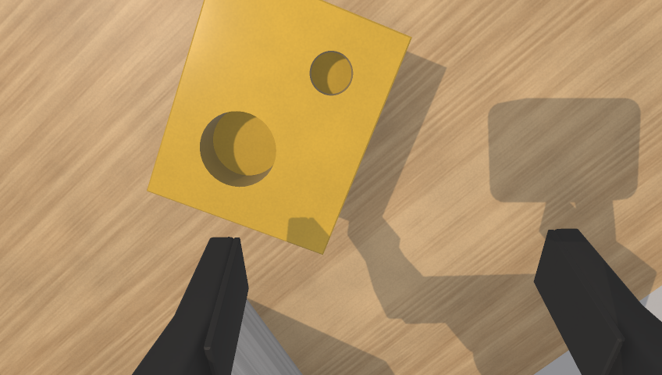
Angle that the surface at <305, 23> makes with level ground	0°
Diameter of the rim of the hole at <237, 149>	2.5 cm
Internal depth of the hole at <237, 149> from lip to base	1.8 cm
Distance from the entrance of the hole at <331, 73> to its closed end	1.3 cm
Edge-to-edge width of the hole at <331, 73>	1.4 cm
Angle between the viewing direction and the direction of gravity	14°
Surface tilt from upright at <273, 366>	0°
